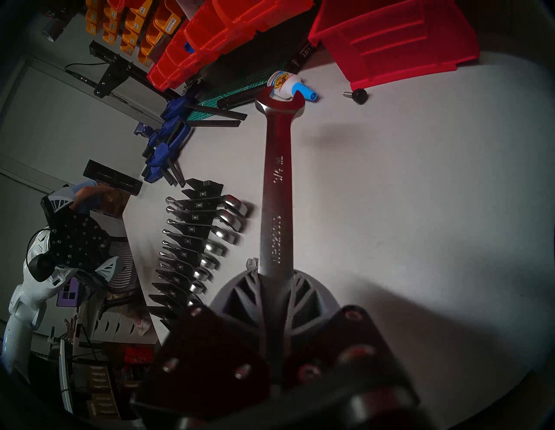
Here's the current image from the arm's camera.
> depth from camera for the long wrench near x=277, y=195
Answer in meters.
~0.118 meters.
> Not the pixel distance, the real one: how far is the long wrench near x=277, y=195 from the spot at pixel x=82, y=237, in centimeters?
~31.0 centimeters.
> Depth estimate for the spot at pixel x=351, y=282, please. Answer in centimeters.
~15.3 centimeters.
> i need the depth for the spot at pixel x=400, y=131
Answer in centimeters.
~16.5 centimeters.
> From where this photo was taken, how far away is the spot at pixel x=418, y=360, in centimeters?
~10.7 centimeters.
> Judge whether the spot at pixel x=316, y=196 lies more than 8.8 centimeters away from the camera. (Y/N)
Y.
